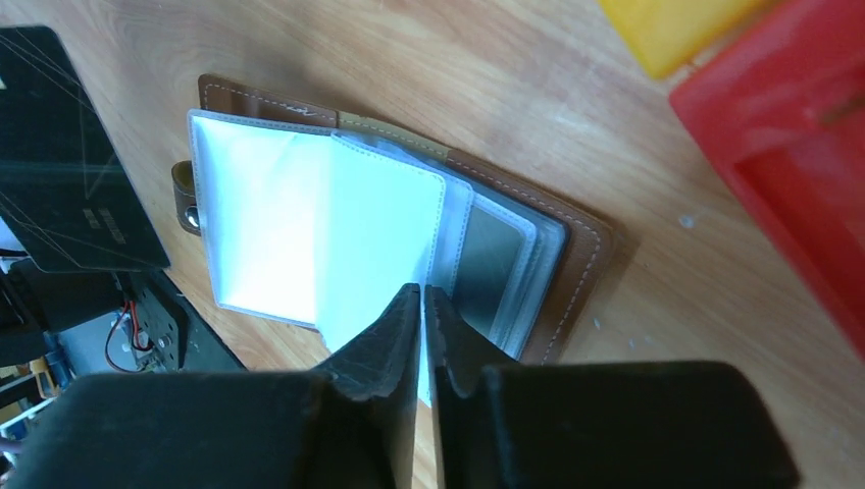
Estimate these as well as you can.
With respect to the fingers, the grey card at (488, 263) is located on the right.
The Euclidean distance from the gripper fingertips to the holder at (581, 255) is 6cm.
